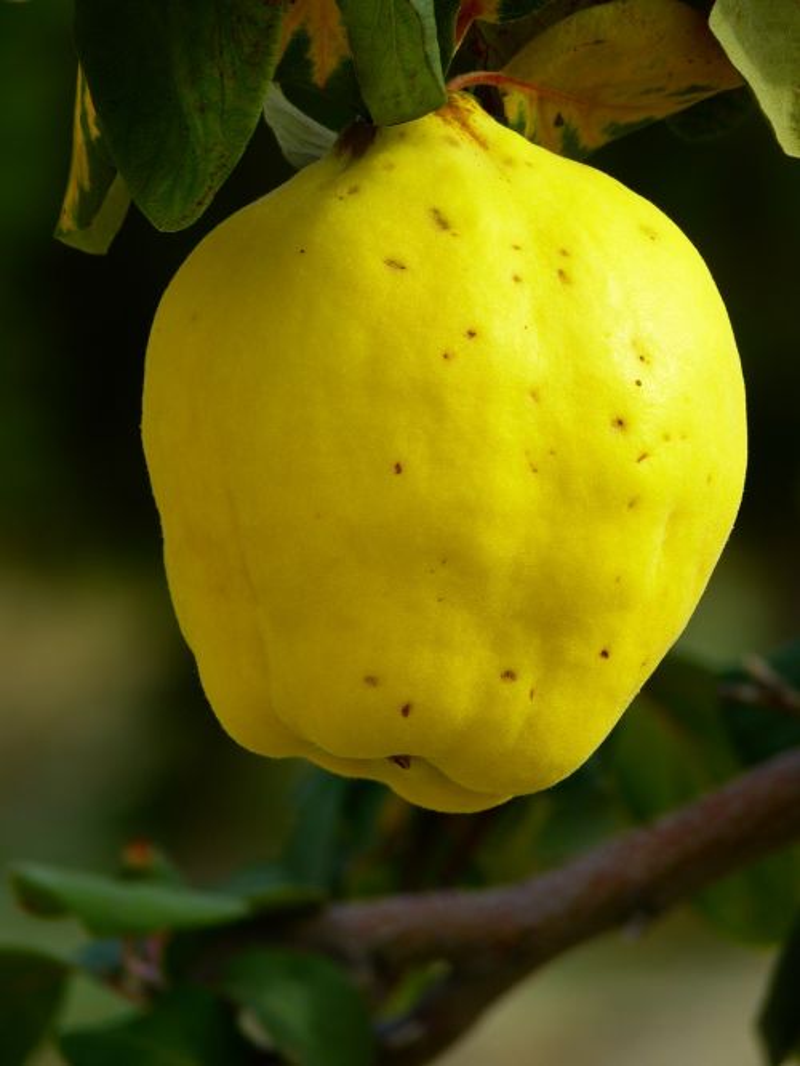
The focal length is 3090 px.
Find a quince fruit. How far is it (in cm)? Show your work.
Pixel: (442, 460)
Opposite edges: (399, 791), (480, 109)
Size in pixels = sqrt((480 - 399)^2 + (791 - 109)^2) = 687 px
Real size ≈ 9.0 cm
Distance = focal length * real size / size in pixels = 3090 * 9.0 / 687 = 40.5 cm
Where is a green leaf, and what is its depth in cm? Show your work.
Pixel: (120, 901)
Opposite edges: (13, 887), (245, 916)
Size in pixels = sqrt((245 - 13)^2 + (916 - 887)^2) = 234 px
Real size ≈ 4.7 cm
Distance = focal length * real size / size in pixels = 3090 * 4.7 / 234 = 62.1 cm
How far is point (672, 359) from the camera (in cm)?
40.6
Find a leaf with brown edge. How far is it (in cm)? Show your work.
Pixel: (90, 183)
Opposite edges: (79, 66), (95, 253)
Size in pixels = sqrt((95 - 79)^2 + (253 - 66)^2) = 188 px
Real size ≈ 2.7 cm
Distance = focal length * real size / size in pixels = 3090 * 2.7 / 188 = 44.4 cm
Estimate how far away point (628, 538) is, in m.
0.408
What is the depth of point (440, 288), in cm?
39.8
